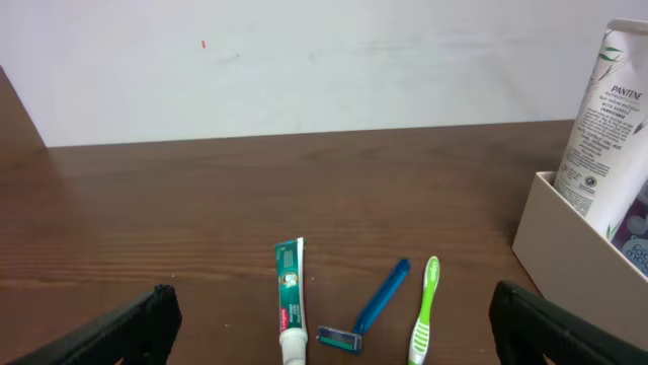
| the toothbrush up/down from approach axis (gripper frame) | down 5.8 in |
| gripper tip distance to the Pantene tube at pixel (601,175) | 9.5 in |
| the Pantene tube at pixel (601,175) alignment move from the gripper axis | right 7.7 in, down 1.0 in |
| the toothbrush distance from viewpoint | 9.8 in |
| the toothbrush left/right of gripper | right |
